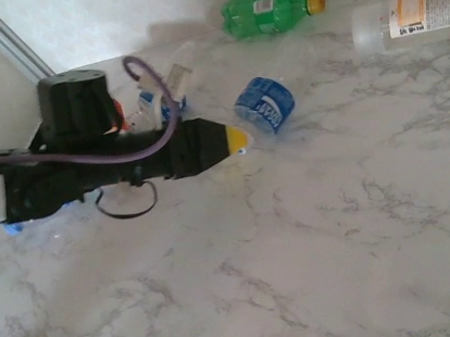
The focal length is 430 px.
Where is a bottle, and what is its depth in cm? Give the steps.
Pixel: (271, 11)
Endpoints: (226, 20), (324, 2)
Size in pixels = √((324 − 226)² + (20 − 2)²) = 100 px
Actual size ≈ 15.2 cm
Depth = focal length × actual size ÷ size in pixels = 430 × 15.2 ÷ 100 = 65.4 cm
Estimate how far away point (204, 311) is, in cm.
47.2
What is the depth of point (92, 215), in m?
0.66
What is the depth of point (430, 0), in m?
0.47
